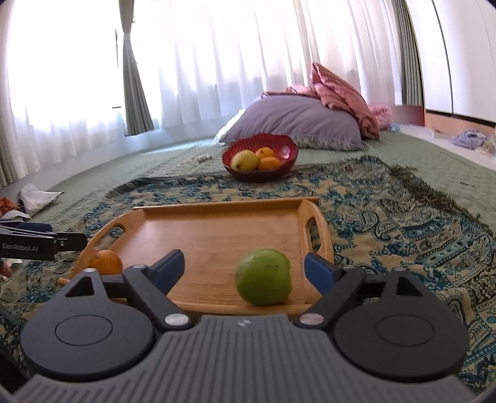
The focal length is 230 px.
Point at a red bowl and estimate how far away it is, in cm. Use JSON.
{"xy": [285, 148], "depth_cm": 66.5}
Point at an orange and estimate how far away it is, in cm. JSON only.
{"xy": [267, 162], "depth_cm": 61.9}
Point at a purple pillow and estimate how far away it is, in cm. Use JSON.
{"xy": [314, 126], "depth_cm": 90.5}
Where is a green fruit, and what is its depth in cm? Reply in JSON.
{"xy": [262, 280], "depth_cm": 19.5}
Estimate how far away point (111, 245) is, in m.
0.346
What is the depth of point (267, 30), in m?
1.365
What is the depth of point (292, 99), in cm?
105.1
